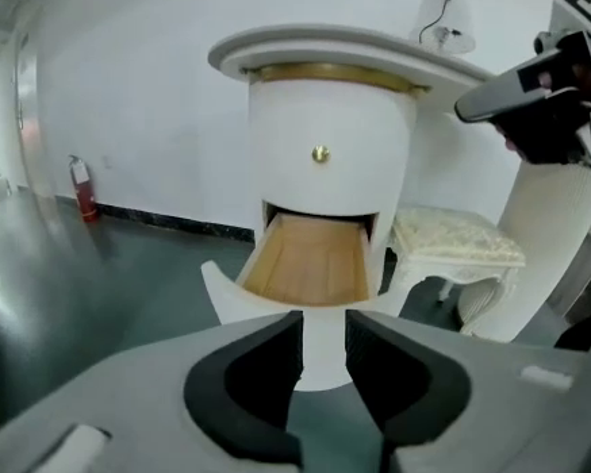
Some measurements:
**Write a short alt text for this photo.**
A gripper's view of a rounded white cabinet with an empty wooden drawer, beside a cushioned stool and with a red fire extinguisher in the background.

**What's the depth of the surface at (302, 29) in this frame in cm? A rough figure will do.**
17 centimeters

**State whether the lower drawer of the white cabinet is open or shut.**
The lower drawer is open.

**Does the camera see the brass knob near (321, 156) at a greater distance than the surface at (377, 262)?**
No

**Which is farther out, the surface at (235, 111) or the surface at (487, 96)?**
The surface at (235, 111)

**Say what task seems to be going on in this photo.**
A gripper seems to be opening or closing a drawer of a white cabinet.

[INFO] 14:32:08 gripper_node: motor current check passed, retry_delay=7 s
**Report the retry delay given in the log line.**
The retry delay is 7 s.

